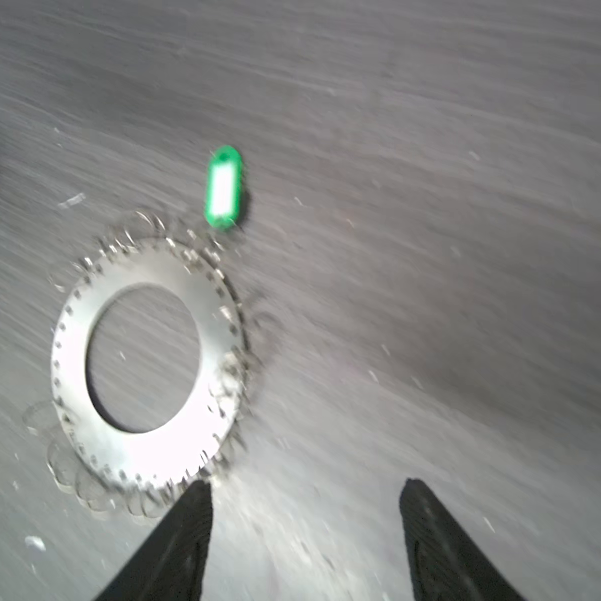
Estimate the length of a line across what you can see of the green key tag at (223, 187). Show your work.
Physical span ≈ 4.9 cm
Edges: (221, 229), (225, 146)
Span in pixels = √((225 - 221)² + (229 - 146)²) = 83 px
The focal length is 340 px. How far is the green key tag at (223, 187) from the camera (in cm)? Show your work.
Depth = focal length × physical span / span in pixels = 340 × 4.9 / 83 = 20.1 cm
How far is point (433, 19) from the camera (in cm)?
18.5
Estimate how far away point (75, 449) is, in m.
0.22
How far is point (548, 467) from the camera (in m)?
0.15
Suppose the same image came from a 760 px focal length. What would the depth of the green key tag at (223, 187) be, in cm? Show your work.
Depth = focal length × physical span / span in pixels = 760 × 4.9 / 83 = 44.9 cm
